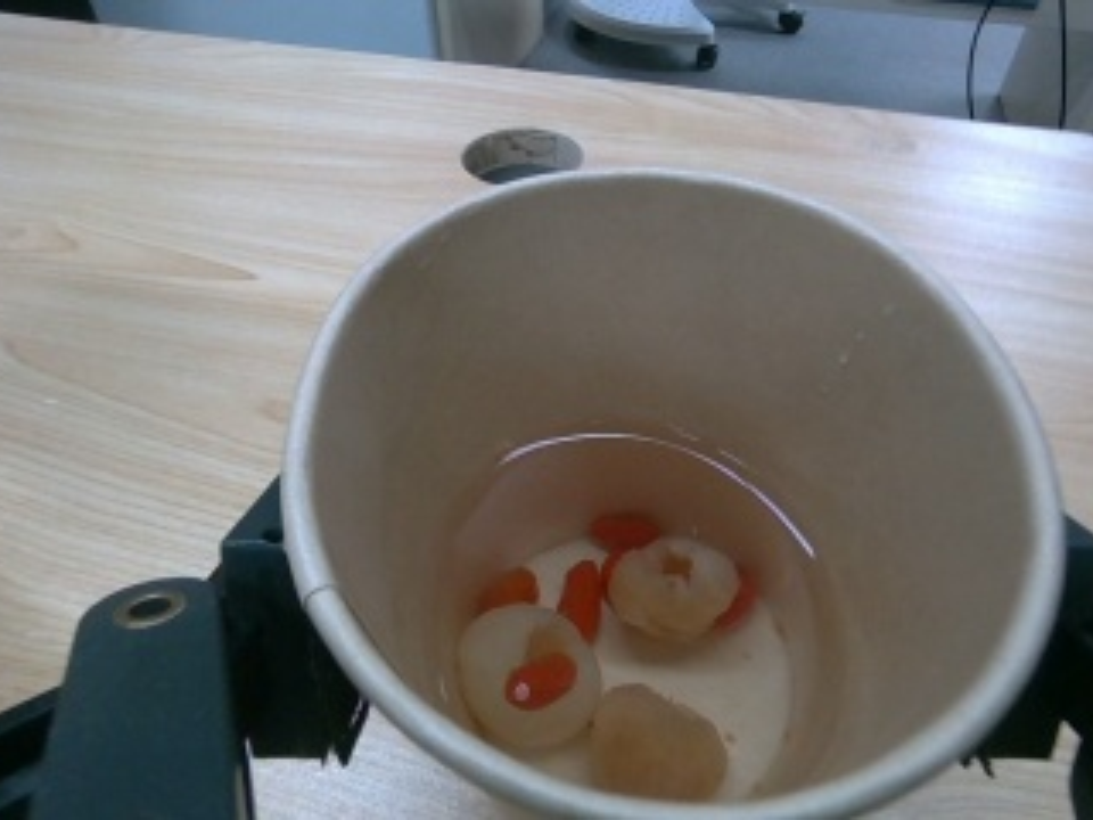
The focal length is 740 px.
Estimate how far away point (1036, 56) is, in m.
1.285
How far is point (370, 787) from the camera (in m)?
0.139
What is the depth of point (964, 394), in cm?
7.9
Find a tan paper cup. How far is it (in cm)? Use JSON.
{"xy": [667, 316], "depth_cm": 11.3}
